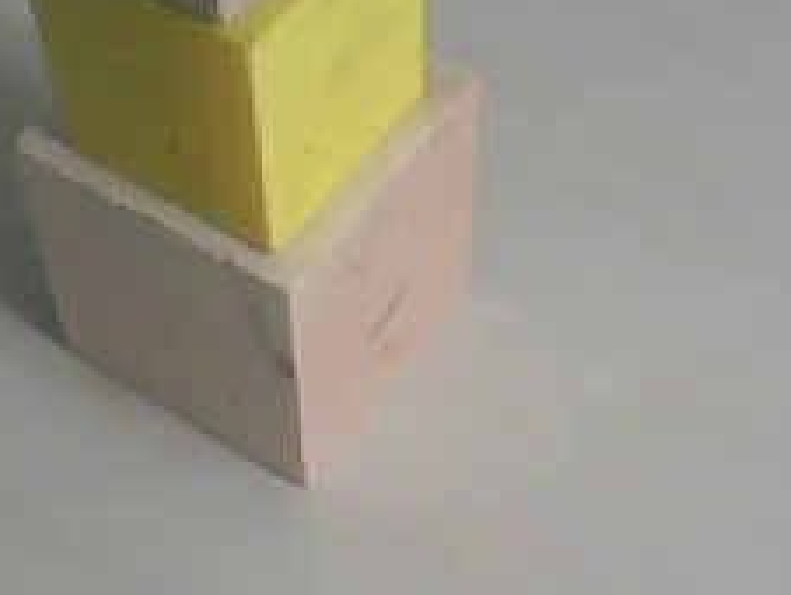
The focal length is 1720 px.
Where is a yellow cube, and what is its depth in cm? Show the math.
Position in the image: (243, 113)
Edges: (62, 101), (424, 41)
Size in pixels = √((424 - 62)² + (101 - 41)²) = 367 px
Real size ≈ 8.1 cm
Depth = focal length × real size / size in pixels = 1720 × 8.1 / 367 = 38.0 cm
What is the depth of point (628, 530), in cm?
43.7
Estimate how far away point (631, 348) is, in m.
0.47
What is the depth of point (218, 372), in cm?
42.2
